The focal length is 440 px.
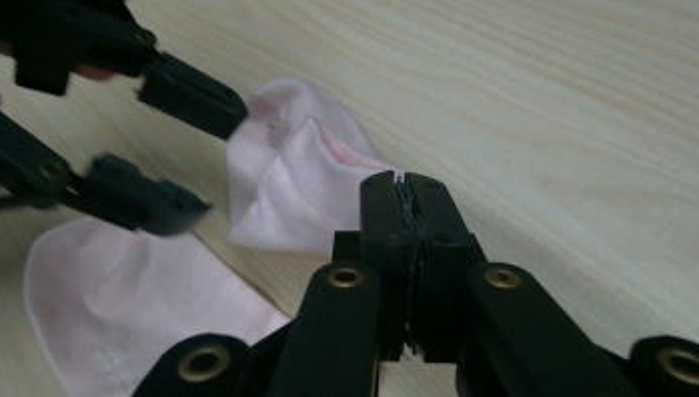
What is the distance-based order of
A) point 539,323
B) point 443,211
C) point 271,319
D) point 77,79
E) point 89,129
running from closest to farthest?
point 539,323
point 443,211
point 271,319
point 89,129
point 77,79

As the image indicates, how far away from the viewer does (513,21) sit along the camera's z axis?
22.2 cm

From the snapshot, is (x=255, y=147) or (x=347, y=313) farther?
(x=255, y=147)

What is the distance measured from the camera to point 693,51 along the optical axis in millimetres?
192

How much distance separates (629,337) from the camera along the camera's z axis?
6.12 inches

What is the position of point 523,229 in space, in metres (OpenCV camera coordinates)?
(0.073, 0.013, 0.179)

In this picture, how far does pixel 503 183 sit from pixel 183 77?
0.14 metres

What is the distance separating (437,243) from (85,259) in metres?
0.20

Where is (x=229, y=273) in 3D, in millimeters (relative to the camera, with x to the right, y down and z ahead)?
(-54, 34, 199)

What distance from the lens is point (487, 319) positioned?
0.218 ft

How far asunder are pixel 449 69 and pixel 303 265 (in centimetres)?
12.2

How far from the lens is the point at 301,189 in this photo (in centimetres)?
18.6

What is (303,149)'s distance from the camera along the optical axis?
18.9cm

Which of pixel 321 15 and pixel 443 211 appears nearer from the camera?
pixel 443 211

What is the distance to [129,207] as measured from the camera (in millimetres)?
141

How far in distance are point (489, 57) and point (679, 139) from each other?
92 mm

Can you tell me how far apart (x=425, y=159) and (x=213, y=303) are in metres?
0.12

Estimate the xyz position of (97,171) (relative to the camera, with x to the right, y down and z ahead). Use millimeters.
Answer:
(-77, -8, 134)

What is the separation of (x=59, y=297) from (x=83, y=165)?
0.08 m

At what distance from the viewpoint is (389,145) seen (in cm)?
21.0

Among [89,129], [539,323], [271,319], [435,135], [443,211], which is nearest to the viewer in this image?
[539,323]

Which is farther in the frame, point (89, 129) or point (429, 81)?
point (89, 129)

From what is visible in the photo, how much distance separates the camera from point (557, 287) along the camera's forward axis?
0.550 ft
